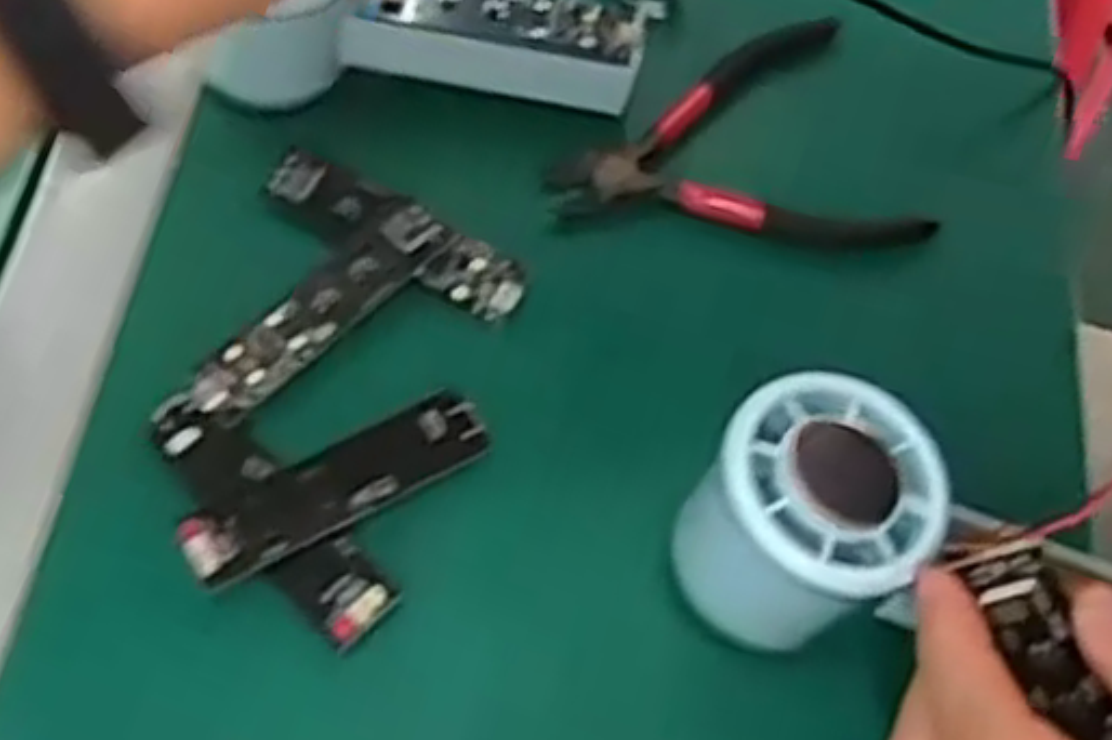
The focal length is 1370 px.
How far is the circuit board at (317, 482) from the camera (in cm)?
38.8
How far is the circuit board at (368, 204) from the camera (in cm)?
43.4
